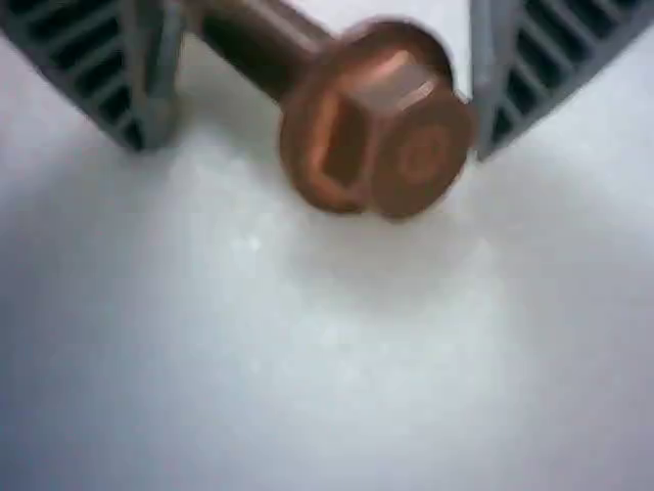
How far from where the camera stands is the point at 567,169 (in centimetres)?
10.6

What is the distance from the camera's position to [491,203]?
106 millimetres

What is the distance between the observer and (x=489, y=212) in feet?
0.349

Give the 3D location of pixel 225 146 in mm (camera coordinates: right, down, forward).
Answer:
(-24, -23, 108)

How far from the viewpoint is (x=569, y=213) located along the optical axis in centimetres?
10.6

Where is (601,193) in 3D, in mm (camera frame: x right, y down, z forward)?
(63, -12, 106)

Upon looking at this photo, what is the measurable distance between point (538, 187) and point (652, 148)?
0.091 feet

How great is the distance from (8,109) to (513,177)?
0.117 m

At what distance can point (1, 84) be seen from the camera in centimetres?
10.6

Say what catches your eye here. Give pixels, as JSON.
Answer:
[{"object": "bolt", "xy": [378, 133]}]

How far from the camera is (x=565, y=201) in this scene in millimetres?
106

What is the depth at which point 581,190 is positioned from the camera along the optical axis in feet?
0.348

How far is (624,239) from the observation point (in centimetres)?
10.6
